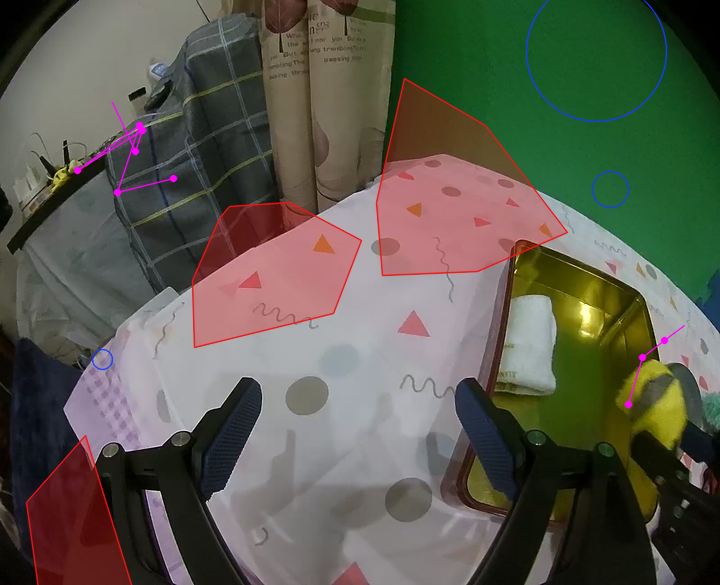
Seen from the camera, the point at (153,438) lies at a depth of 0.170 m.
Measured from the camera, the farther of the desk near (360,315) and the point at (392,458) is the desk near (360,315).
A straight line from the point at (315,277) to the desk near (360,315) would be 0.068 m long.
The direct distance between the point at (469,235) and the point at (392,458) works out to 0.264 m.
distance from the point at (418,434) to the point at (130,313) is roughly 0.720 m
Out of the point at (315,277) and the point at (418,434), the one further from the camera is the point at (315,277).
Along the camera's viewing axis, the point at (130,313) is 0.529 m out.
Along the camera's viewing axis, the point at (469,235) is 0.312 m out.
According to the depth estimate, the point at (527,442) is 0.066 m from the camera.
